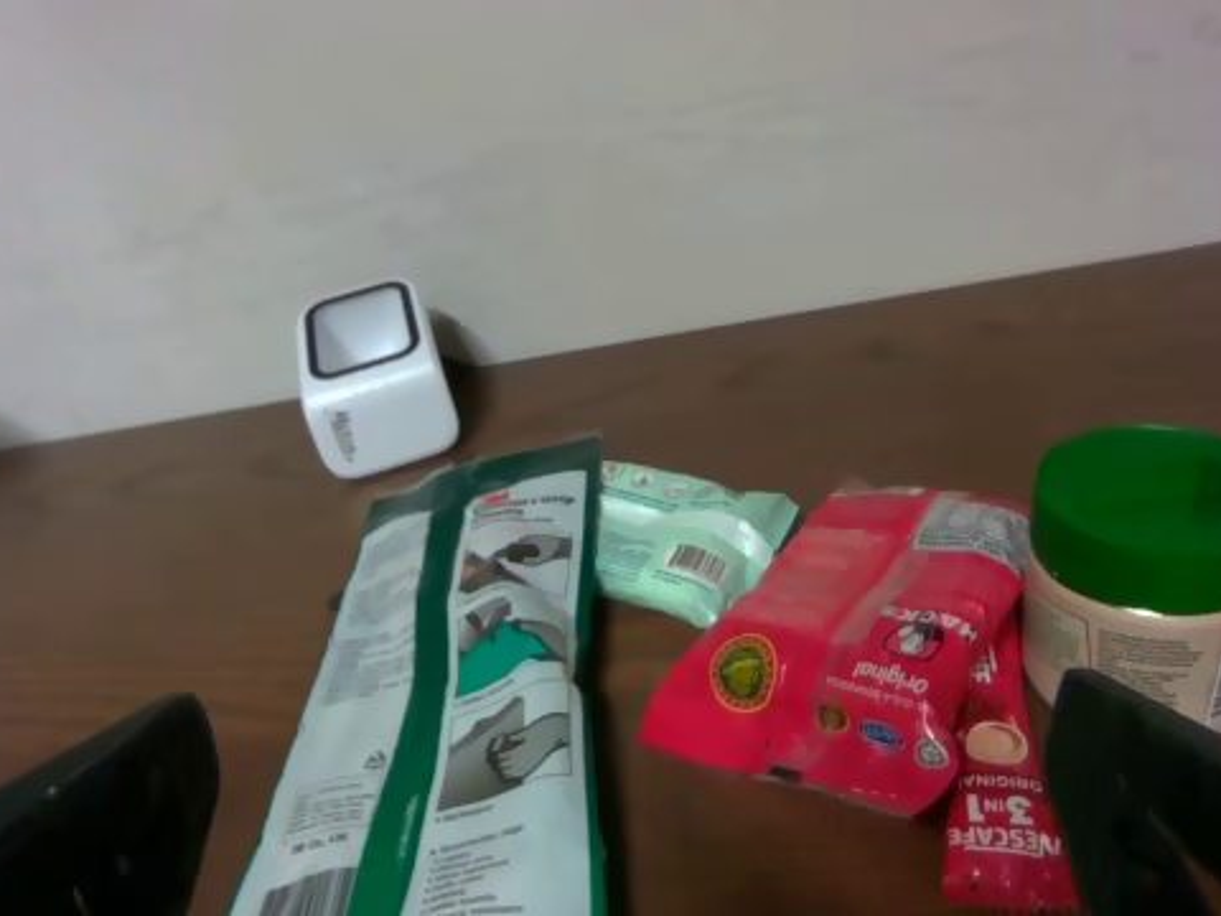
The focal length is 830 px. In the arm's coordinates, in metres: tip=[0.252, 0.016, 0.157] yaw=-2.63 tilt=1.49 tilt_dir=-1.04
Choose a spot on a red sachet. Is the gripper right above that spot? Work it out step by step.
Red sachet: pixel (812, 695)
Going straight down, the gripper lands: below the picture
Error right in the picture ≈ 0.034 m
Error up in the picture ≈ 0.132 m
Picture right, in the arm's axes = (cos(yaw), sin(yaw)) = (cos(-2.63), sin(-2.63)) = (-0.872, -0.490)
Picture up, in the arm's axes = (-sin(yaw), cos(yaw)) = (0.490, -0.872)
Move = error right * picture right + error up * picture up = 0.034 * (-0.872, -0.490) + 0.132 * (0.490, -0.872) = (0.035, -0.132) m
Target = tip + move = (0.252, 0.016) + (0.035, -0.132) = (0.287, -0.116) m
Length of the move = sqrt(0.035^2 + (-0.132)^2) = 0.137 m
Lined up (within 0.02 m)? 0.137 >= 0.02, so no
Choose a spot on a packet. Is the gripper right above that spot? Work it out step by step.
Packet: pixel (433, 800)
Going straight down, the gripper lands: below the picture
Error right in the picture ≈ -0.098 m
Error up in the picture ≈ 0.122 m
Picture right, in the arm's axes = (cos(yaw), sin(yaw)) = (cos(-2.63), sin(-2.63)) = (-0.872, -0.490)
Picture up, in the arm's axes = (-sin(yaw), cos(yaw)) = (0.490, -0.872)
Move = error right * picture right + error up * picture up = -0.098 * (-0.872, -0.490) + 0.122 * (0.490, -0.872) = (0.145, -0.058) m
Target = tip + move = (0.252, 0.016) + (0.145, -0.058) = (0.397, -0.042) m
Length of the move = sqrt(0.145^2 + (-0.058)^2) = 0.156 m
Lined up (within 0.02 m)? 0.156 >= 0.02, so no
